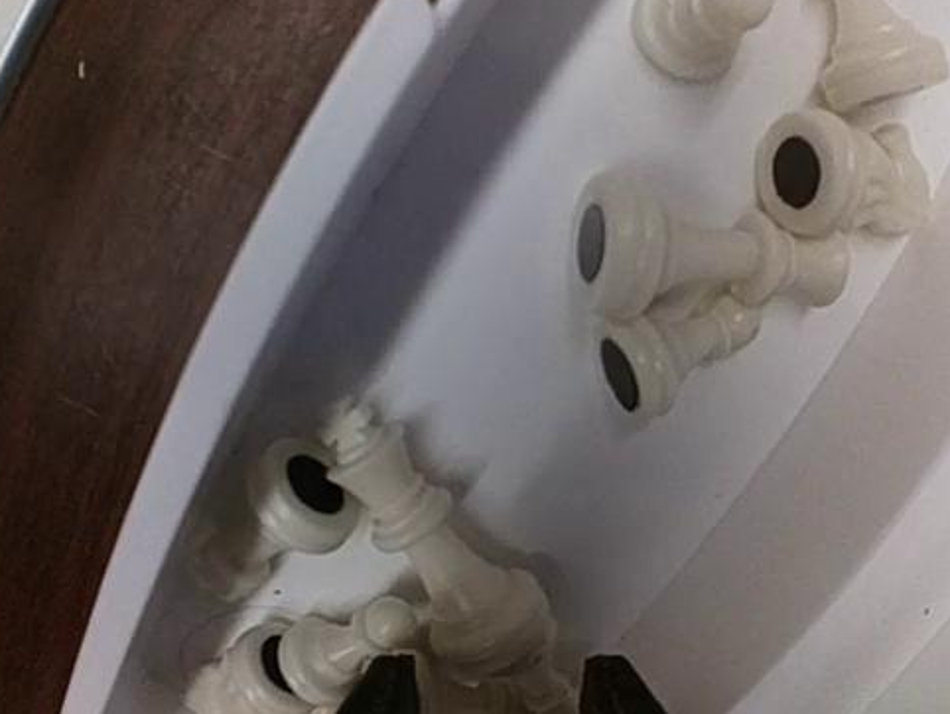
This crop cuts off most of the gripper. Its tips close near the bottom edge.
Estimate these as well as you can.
**what in-plane offset gets the end effector aligned with the white pawn at pixel (690, 16) in the wrist cam view
1) 0.025 m to the left / 0.093 m up
2) 0.025 m to the left / 0.093 m down
3) 0.025 m to the right / 0.093 m down
4) 0.025 m to the right / 0.093 m up**
4

**vertical distance from gripper axis to the white tray at pixel (805, 549) (end-effector frame)?
1) 0.022 m down
2) 0.022 m up**
2

**For alignment with the white chessman at pixel (493, 632), how should the TCP move across and up or down in its own frame? Answer in m.**
0.001 m to the left / 0.010 m up

**Along the direction of approach, how far does the white tray at pixel (805, 549) lie ahead of the tips? Answer in m.**
0.006 m

